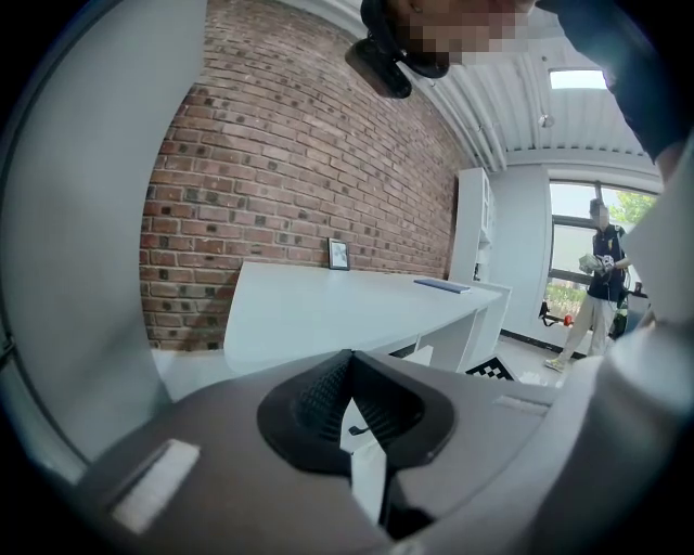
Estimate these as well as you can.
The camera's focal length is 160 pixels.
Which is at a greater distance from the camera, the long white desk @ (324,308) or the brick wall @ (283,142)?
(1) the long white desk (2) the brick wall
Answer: (2)
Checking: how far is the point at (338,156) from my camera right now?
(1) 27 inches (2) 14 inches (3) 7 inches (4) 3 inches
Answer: (1)
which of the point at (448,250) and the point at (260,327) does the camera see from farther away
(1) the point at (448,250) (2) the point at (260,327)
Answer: (1)
